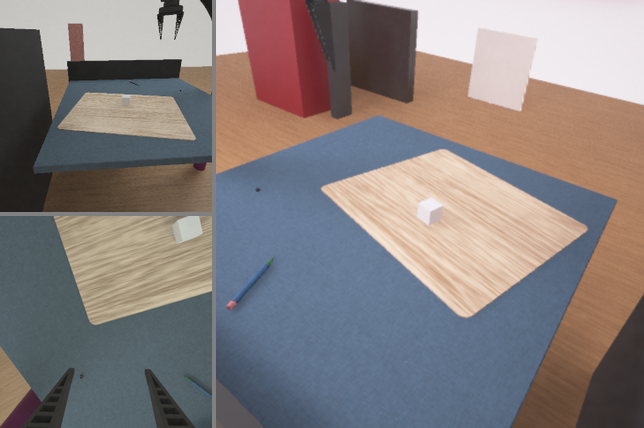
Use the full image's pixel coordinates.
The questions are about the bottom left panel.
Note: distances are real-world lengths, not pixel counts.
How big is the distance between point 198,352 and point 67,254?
0.387 metres

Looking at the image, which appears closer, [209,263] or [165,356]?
[209,263]

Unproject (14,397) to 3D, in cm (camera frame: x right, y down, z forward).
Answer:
(-64.4, 53.2, 136.2)

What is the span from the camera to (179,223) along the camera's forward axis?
1.219 ft

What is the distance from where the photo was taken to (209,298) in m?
0.439

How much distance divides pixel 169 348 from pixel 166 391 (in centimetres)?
35.4

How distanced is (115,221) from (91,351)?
0.303 metres

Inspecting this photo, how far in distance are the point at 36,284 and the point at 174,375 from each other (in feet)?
1.338

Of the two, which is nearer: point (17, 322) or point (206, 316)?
point (206, 316)

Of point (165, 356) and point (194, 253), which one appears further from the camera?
point (165, 356)

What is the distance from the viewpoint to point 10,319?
1.599 feet

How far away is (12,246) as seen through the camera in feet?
1.464

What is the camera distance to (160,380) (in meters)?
0.494

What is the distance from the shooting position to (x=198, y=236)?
0.410 meters

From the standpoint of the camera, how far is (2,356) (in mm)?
1297

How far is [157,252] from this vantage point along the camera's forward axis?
16.66 inches

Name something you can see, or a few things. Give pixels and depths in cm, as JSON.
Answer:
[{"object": "cube", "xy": [187, 228], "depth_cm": 37.2}, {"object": "nut", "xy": [81, 378], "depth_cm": 50.6}, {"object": "pen", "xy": [199, 387], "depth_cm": 48.0}]

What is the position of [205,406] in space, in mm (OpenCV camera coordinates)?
(257, 220, 501)
